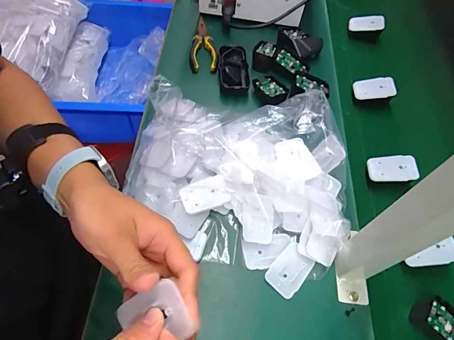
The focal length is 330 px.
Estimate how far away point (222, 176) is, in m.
0.387
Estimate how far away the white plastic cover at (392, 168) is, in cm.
50.5
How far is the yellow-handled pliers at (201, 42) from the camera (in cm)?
63.6
